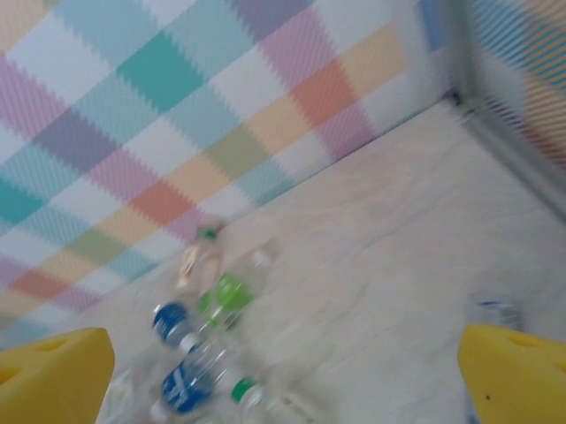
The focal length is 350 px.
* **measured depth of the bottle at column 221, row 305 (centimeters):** 53.5
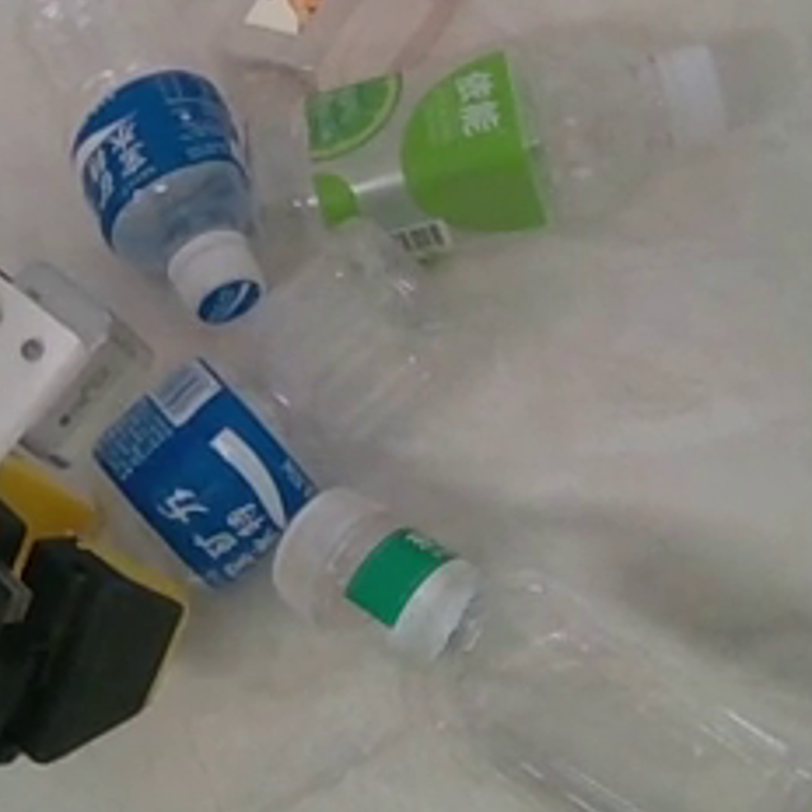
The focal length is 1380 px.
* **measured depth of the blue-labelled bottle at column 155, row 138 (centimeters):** 50.0
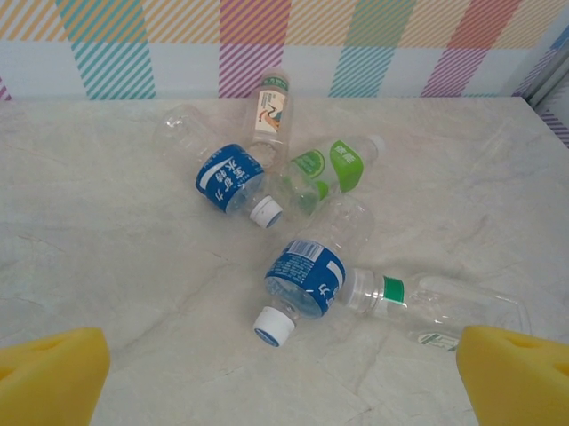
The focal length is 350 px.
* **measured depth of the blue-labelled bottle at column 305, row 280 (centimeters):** 29.1
